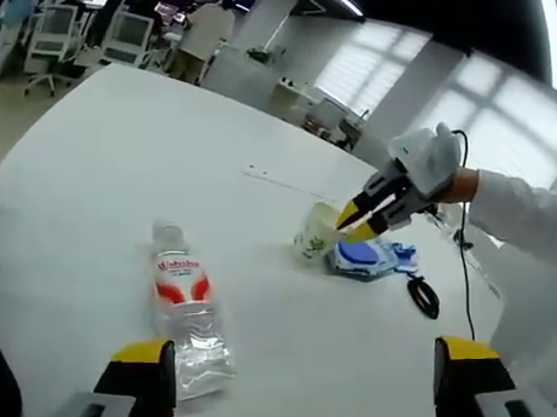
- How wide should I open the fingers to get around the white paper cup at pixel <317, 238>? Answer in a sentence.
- The span of the white paper cup at pixel <317, 238> from edge to edge is 5.3 cm.
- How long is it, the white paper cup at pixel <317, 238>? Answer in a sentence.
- At its longest, the white paper cup at pixel <317, 238> measures roughly 9.2 cm.
